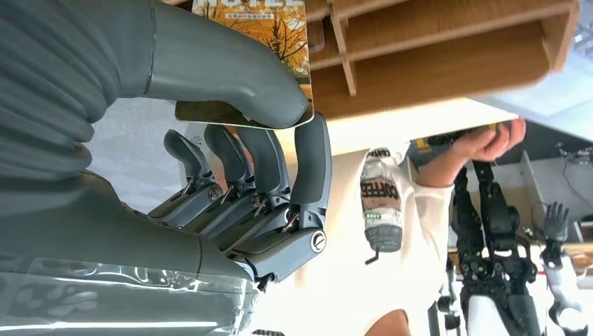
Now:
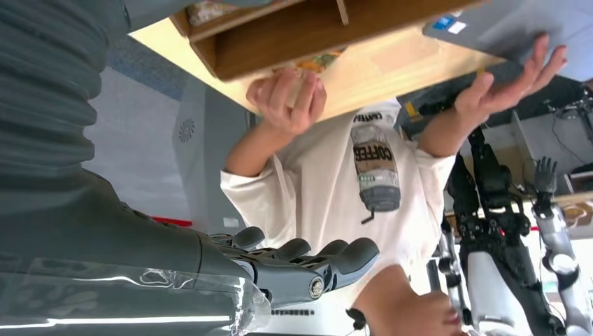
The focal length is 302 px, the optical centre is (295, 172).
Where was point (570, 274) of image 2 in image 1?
[578, 332]
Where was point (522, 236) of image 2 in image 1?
[528, 283]
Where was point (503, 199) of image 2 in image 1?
[509, 242]
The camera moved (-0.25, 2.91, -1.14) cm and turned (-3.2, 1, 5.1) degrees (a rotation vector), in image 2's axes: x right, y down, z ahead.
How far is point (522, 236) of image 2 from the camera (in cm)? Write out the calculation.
Match in image 1: (528, 283)
Lens distortion: small
With the camera's turn undone = (528, 283) rotated by (3.2, -1, -5.1) degrees = (524, 243)
Shift in y = 243 − 236 = 7 px, too small to triangulate
Depth ≈ 127.7 cm
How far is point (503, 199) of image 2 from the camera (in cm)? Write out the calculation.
Match in image 1: (509, 242)
Lens distortion: small
With the camera's turn undone = (509, 242) rotated by (3.2, -1, -5.1) degrees = (504, 205)
Shift in y = 205 − 199 = 6 px, too small to triangulate
Depth ≈ 140.9 cm
